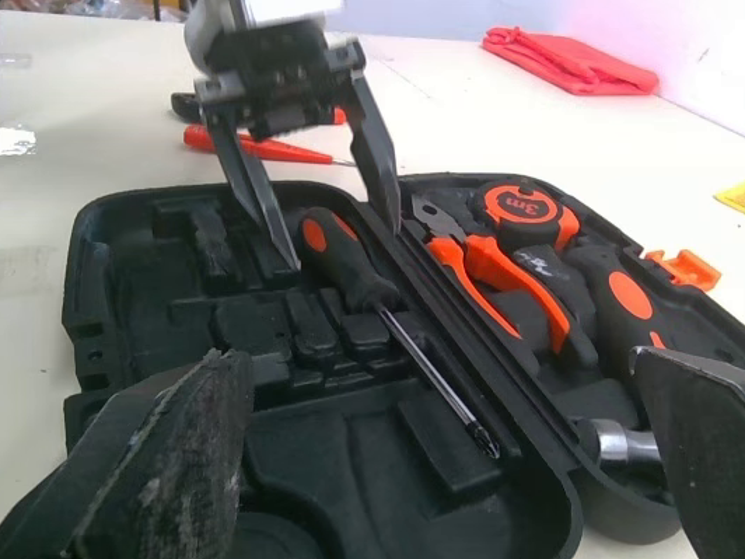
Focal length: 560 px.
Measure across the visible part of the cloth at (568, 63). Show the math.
Real span ≈ 24.0 cm
Endpoints: (489, 30), (641, 94)
Span in the image = √((641 - 489)² + (94 - 30)²) = 165 px
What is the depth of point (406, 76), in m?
0.644
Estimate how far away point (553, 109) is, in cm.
63.7
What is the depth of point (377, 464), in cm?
19.6
